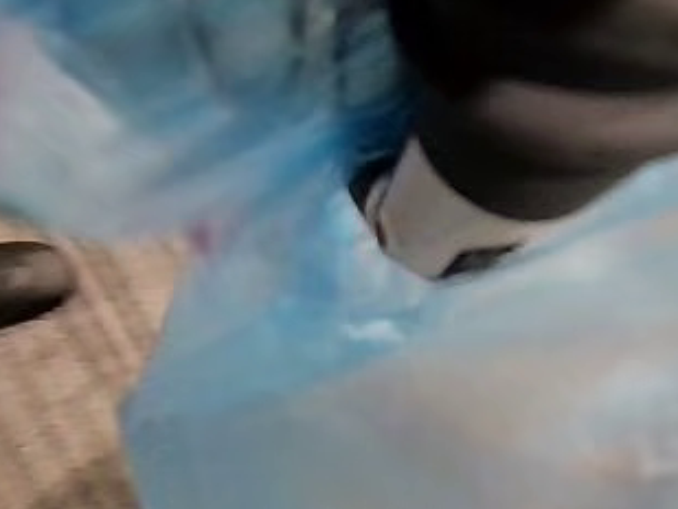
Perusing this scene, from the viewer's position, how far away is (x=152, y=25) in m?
0.079

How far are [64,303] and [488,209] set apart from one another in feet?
1.841

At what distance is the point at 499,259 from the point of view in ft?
0.289

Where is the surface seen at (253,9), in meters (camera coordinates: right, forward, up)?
(-0.010, 0.077, 0.029)

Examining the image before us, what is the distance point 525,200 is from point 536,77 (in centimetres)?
1.7

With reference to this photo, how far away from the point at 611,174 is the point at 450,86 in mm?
16

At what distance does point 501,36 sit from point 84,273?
580 mm

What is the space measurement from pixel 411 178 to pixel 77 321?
0.552m

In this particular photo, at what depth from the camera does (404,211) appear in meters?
0.088

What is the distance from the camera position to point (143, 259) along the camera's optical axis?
0.601 metres

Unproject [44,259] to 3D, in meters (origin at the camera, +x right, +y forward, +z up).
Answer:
(-0.247, 0.557, -0.004)

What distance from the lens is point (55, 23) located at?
2.91 inches

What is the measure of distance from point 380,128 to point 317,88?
0.012 meters

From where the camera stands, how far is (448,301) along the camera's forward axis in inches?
6.51

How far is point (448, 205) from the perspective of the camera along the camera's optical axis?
0.250 ft

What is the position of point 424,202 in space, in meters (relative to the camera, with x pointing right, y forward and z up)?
(0.010, 0.080, 0.006)

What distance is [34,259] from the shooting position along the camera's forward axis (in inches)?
21.72

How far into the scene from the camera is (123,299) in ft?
1.947
